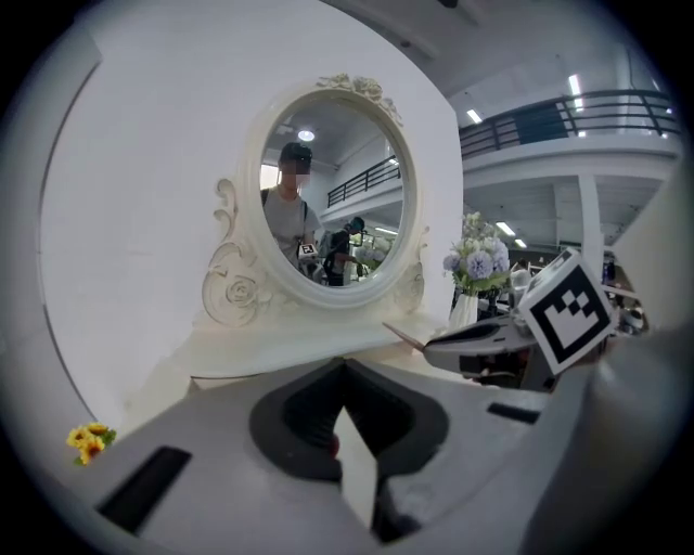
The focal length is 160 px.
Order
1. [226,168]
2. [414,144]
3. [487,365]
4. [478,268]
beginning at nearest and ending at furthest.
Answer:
[487,365], [226,168], [478,268], [414,144]

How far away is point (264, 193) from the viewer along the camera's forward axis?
11.66 inches

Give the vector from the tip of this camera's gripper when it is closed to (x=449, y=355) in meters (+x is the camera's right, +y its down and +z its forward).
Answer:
(0.101, 0.029, 0.037)

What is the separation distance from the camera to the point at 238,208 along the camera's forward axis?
0.275 m

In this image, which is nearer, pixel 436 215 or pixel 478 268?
pixel 478 268

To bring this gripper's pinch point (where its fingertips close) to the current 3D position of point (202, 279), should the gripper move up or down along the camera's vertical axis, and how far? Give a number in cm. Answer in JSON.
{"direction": "up", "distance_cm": 5.1}

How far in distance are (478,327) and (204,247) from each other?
46.8cm

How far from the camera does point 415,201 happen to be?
489mm

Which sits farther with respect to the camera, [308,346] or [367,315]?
[367,315]

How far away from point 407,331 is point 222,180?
558 millimetres

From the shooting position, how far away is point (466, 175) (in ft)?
7.368

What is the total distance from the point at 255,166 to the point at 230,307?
0.967 ft

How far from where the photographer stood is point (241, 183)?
0.264m

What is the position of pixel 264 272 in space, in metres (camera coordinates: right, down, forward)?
(-0.173, -0.011, 0.325)

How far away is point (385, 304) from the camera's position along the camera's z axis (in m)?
0.505

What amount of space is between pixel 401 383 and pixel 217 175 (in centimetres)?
41.9

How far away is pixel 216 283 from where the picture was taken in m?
0.281

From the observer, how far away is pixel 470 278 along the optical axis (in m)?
0.328

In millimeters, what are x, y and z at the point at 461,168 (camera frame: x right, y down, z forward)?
(618, -587, 675)

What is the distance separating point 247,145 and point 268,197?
0.402 ft

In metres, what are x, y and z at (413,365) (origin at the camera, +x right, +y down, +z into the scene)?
(0.188, 0.246, 0.406)

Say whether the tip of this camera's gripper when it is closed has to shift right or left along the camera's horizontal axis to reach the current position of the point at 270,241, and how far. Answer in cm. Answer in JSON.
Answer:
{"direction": "left", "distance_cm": 16.2}

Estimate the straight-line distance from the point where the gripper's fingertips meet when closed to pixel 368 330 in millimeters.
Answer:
331

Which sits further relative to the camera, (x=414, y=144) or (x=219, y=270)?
(x=414, y=144)

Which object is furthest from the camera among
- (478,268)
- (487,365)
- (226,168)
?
(478,268)

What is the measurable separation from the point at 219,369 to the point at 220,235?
0.243 m

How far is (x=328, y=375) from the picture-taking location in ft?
0.278
